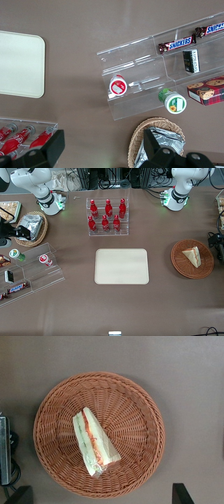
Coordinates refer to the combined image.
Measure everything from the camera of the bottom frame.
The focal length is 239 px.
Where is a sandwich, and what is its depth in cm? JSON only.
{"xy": [94, 443], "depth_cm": 48.9}
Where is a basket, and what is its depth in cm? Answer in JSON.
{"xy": [139, 462], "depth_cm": 57.3}
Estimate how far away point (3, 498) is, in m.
0.619
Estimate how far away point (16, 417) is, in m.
0.577
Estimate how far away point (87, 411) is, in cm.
53.0
